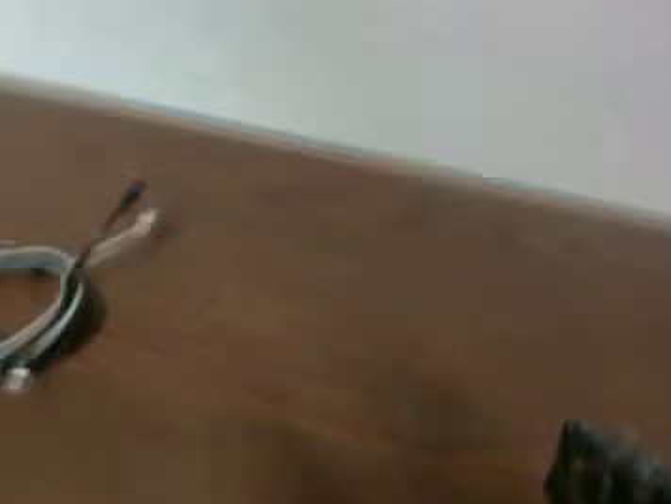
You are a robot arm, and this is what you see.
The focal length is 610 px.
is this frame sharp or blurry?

It's blurry overall, with soft edges and little fine detail.

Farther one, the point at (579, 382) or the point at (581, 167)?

point at (581, 167)

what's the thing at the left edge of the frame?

It's a looped-up cable, light grey or white with a darker part, with connectors on its ends.

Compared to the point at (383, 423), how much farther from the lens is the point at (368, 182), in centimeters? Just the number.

20.8

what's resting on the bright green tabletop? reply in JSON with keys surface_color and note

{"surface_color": "brown", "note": "The surface isn't green, it's brown; there's a bundled cable on it."}

